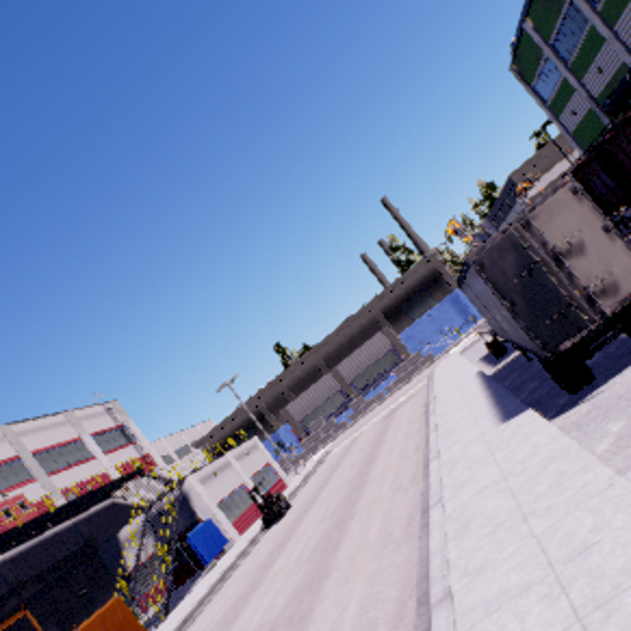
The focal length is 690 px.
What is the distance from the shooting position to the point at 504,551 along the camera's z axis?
8.52 metres

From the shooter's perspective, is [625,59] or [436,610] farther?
[625,59]

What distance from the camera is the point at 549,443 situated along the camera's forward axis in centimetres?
1174

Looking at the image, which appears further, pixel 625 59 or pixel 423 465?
pixel 625 59

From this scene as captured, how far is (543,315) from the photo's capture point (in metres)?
14.8

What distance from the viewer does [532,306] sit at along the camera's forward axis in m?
14.9

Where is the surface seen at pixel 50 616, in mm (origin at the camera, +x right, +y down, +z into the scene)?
(-14154, 16269, 35370)

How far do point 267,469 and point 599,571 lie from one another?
166ft

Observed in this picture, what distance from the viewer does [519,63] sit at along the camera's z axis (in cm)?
5448

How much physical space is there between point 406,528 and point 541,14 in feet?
133

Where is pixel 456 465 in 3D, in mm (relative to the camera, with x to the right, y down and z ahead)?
(3195, 3476, 15543)

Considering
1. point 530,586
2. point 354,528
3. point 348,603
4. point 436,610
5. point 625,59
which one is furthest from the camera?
point 625,59

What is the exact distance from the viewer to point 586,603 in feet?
19.6

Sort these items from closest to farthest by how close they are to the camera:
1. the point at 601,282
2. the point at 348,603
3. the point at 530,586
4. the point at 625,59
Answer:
the point at 530,586 → the point at 348,603 → the point at 601,282 → the point at 625,59

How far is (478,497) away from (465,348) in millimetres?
44646

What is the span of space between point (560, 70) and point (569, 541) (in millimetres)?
46571

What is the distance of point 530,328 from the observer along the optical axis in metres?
15.0

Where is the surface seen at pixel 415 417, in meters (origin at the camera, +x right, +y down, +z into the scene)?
(5.13, 5.45, 35.48)

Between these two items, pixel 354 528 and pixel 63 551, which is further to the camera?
pixel 63 551

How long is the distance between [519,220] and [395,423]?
26.4 meters

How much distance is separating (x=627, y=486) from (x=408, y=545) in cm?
622

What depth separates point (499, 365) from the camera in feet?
105

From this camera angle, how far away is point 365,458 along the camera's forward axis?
3422cm
